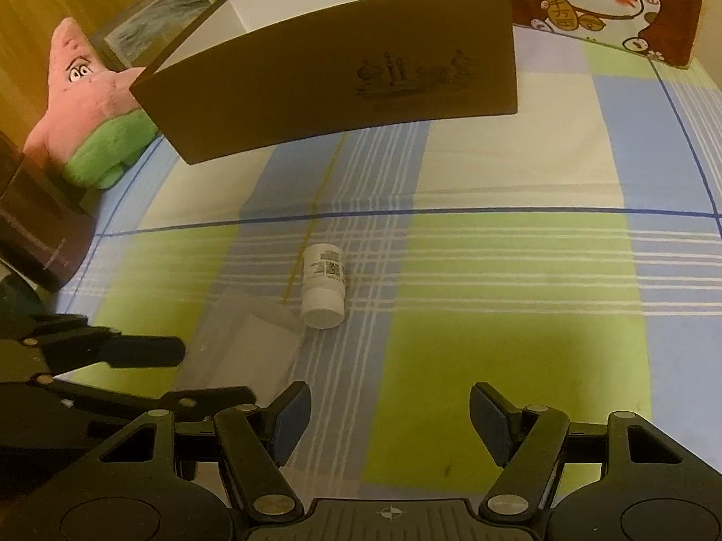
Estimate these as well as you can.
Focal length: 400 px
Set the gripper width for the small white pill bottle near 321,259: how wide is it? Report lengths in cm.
2.5 centimeters.
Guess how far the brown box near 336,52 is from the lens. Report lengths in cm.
26.0 centimeters.
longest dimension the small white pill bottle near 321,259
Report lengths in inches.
2.1 inches.
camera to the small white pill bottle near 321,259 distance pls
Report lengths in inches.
9.4 inches.
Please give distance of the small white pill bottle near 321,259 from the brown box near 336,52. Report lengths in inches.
6.5 inches.
